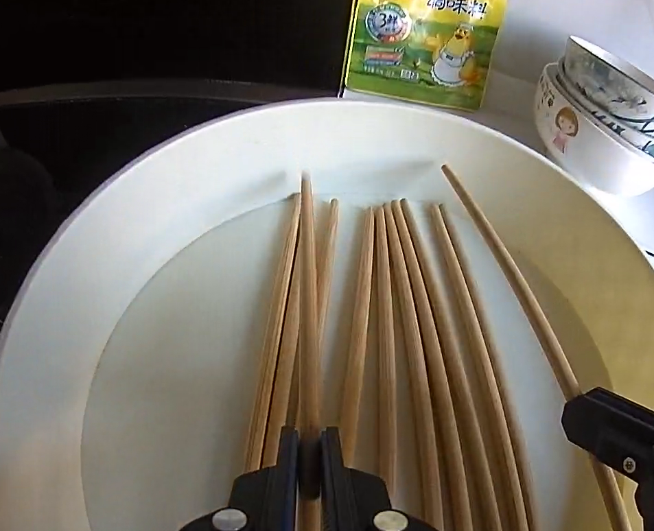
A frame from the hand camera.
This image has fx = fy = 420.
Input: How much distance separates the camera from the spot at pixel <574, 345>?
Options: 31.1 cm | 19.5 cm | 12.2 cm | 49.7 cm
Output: 19.5 cm
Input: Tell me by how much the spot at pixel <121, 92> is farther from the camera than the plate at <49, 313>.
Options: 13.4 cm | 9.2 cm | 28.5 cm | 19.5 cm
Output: 19.5 cm
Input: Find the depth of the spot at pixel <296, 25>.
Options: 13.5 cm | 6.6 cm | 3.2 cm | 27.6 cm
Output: 27.6 cm
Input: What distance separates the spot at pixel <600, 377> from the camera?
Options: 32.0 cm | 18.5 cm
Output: 18.5 cm
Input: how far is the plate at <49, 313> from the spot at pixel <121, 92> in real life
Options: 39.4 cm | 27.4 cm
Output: 27.4 cm
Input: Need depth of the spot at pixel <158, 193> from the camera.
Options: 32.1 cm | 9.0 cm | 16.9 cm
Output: 16.9 cm
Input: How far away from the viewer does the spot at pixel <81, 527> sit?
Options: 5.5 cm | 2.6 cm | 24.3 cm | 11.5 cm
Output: 11.5 cm
